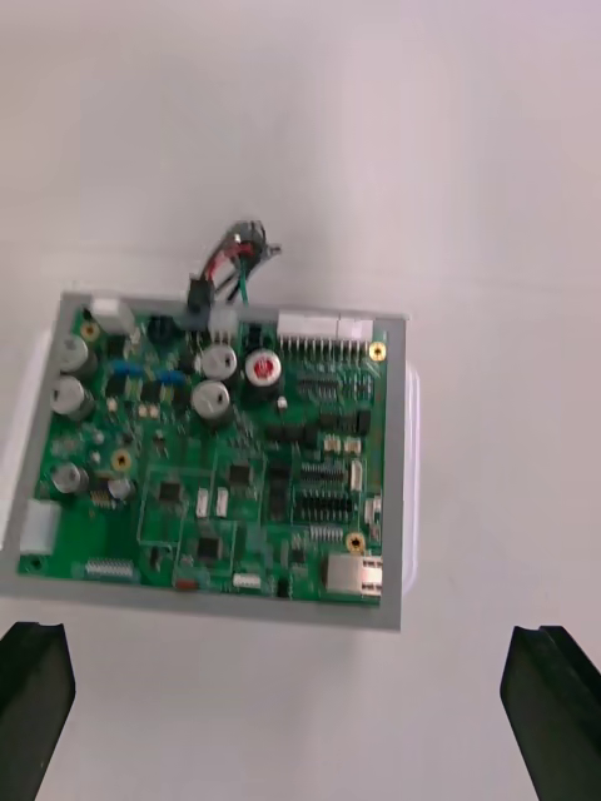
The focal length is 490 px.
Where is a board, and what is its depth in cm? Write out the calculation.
Position in the image: (297, 484)
Edge pixels: (46, 445), (383, 468)
Apparent span = sqrt((383 - 46)^2 + (468 - 445)^2) = 338 px
True span ≈ 17.2 cm
Depth = focal length * true span / apparent span = 490 * 17.2 / 338 = 24.9 cm
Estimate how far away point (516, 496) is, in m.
0.39
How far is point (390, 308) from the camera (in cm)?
43.9
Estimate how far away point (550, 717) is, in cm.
8.1
